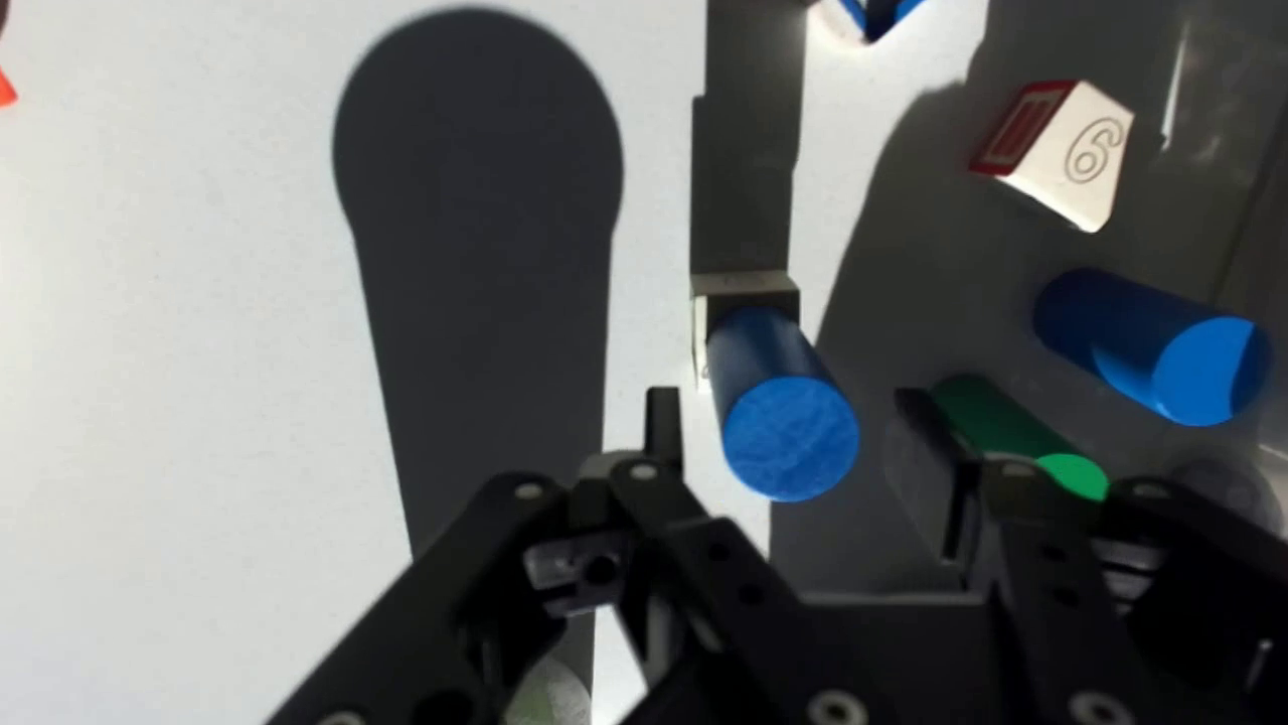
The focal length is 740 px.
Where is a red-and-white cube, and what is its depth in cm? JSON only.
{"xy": [1067, 151], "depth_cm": 19.5}
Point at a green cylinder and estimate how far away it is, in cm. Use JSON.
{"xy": [1006, 429], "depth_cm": 21.1}
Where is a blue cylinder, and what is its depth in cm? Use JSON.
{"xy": [791, 433], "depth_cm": 16.7}
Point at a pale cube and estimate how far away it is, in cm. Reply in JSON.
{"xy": [746, 285], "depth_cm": 21.5}
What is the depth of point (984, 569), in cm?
11.2
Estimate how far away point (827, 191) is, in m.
0.227
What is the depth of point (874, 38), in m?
0.186
